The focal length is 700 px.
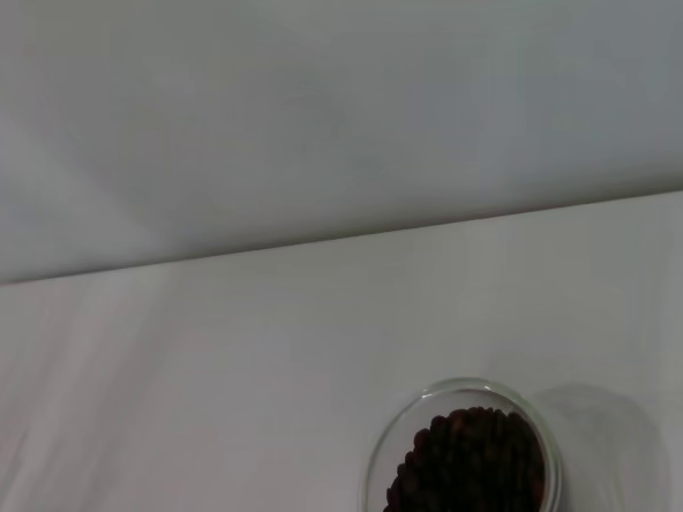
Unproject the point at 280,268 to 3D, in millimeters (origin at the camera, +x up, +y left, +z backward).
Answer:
(-9, 47, -541)

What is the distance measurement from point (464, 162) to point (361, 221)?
0.365 feet

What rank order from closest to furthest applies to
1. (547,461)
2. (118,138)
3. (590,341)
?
(547,461) < (590,341) < (118,138)

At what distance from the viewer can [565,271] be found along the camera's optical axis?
0.38 metres

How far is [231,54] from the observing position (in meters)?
0.40

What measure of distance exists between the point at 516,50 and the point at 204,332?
0.33 meters

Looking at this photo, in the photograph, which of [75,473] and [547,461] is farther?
[75,473]

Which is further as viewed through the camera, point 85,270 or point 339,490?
point 85,270

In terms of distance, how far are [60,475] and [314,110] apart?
37.5 centimetres

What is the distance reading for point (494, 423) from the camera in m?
0.28

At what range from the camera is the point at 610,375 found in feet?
1.10

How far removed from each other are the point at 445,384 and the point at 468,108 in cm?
16.5

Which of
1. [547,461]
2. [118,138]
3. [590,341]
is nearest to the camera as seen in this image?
[547,461]

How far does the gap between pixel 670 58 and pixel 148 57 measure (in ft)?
0.94

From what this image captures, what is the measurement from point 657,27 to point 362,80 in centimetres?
14.9

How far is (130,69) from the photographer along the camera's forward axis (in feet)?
1.44

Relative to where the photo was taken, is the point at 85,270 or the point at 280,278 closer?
the point at 280,278

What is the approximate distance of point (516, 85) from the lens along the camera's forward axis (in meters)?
0.36

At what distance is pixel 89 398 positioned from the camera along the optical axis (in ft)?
2.00

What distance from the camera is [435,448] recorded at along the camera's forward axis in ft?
0.95

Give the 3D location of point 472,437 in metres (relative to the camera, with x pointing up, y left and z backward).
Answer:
(-0.073, -0.052, -0.280)

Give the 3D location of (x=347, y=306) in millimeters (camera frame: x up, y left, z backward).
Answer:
(-34, -4, -473)

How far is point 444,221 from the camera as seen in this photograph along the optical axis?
48.6 cm
